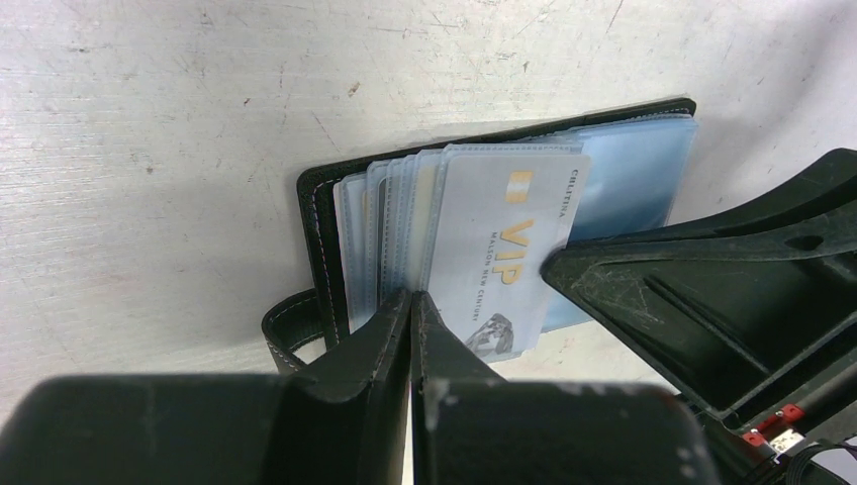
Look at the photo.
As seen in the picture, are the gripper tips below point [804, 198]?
Yes.
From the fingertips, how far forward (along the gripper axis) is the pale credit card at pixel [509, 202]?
About 2.1 centimeters, forward only.
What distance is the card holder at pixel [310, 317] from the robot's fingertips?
Approximately 3.4 centimeters.
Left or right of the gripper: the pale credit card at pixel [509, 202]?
right
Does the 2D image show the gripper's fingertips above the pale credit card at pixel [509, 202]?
No.
